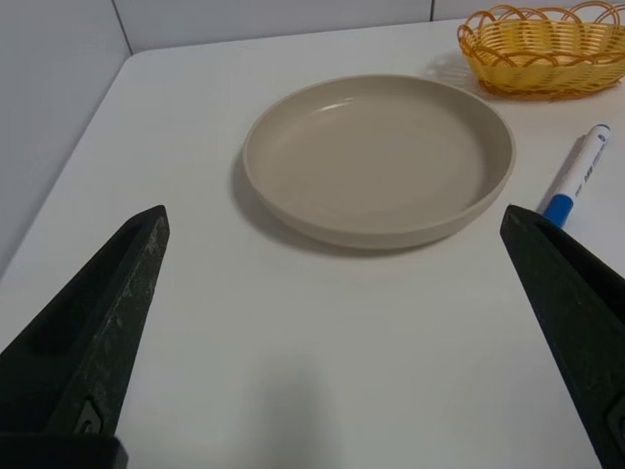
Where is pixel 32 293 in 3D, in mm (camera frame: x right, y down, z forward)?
(-204, 43, 323)

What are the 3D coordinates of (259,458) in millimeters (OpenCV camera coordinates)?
(-28, 115, 237)

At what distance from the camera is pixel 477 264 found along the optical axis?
0.308 metres

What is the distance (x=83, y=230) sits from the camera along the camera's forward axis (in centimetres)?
36.3

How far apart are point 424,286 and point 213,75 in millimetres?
371

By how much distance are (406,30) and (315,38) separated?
11.6 centimetres

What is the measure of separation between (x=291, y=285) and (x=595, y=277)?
0.230 meters

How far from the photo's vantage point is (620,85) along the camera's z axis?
1.466ft

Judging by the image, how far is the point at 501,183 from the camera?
31.4 cm

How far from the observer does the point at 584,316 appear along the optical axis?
0.292ft

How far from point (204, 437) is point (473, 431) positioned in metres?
0.141

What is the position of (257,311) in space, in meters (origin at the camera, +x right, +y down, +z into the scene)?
(-0.036, 0.050, 0.297)

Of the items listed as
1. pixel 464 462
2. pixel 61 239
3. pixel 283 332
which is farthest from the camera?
pixel 61 239

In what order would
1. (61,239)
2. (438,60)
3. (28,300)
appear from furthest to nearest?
(438,60)
(61,239)
(28,300)

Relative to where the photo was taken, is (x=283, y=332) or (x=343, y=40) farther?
(x=343, y=40)

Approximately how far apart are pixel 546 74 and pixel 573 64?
0.021 metres

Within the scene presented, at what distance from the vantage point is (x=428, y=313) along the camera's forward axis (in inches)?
11.29

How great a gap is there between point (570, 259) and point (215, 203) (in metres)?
0.305

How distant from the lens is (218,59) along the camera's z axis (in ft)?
1.832

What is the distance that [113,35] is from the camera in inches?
22.33

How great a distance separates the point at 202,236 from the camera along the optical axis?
13.64 inches

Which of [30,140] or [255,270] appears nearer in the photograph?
[255,270]

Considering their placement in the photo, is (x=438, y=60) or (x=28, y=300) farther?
(x=438, y=60)
